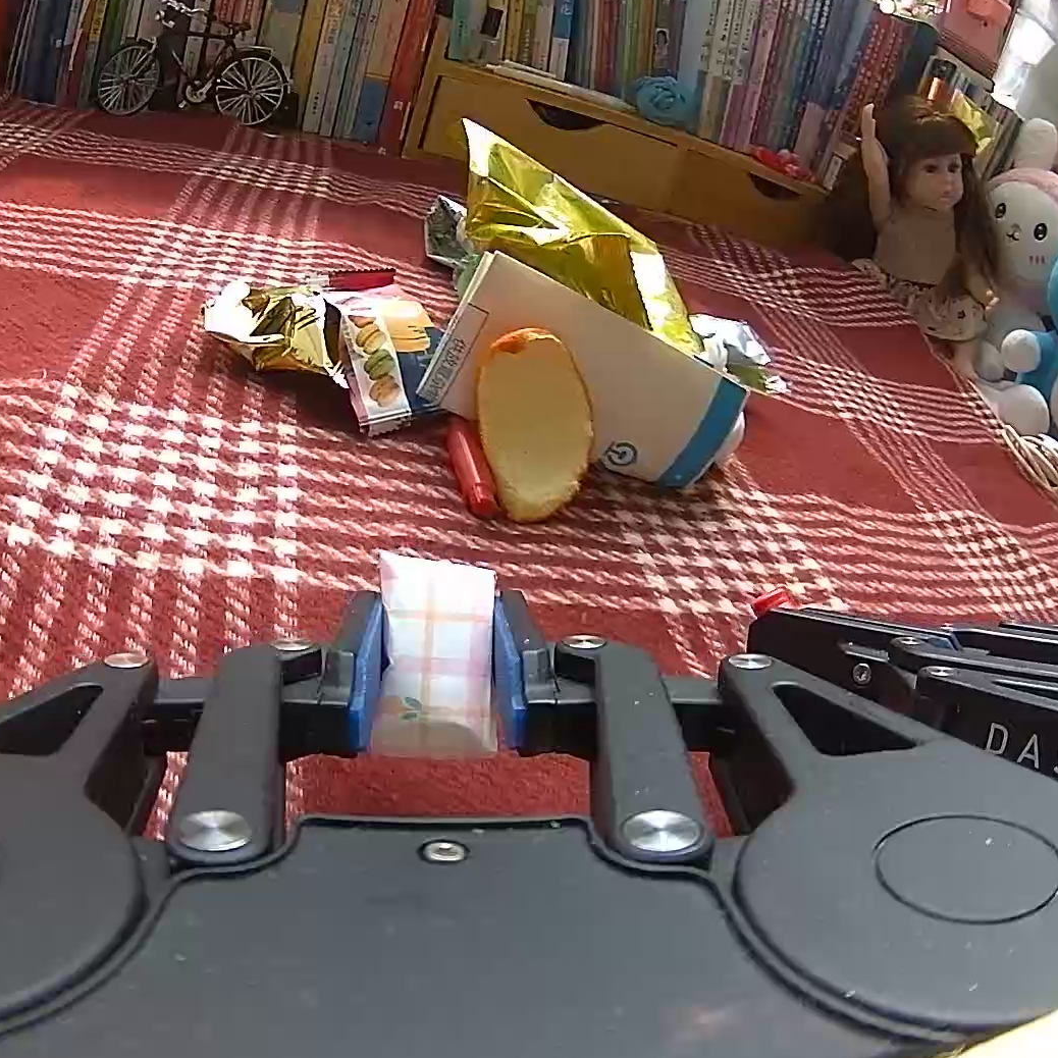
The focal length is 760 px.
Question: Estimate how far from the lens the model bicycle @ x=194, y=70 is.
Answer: 58.1 cm

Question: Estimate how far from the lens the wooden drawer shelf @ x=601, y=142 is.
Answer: 65.5 cm

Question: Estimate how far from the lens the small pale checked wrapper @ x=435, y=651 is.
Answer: 13.9 cm

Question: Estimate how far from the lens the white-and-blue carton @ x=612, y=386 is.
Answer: 28.0 cm

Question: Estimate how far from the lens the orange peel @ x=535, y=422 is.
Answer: 26.6 cm

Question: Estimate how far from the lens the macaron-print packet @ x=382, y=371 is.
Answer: 28.0 cm

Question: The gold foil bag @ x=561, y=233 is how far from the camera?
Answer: 28.6 cm

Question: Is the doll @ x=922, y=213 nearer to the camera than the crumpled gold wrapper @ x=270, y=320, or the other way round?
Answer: The crumpled gold wrapper

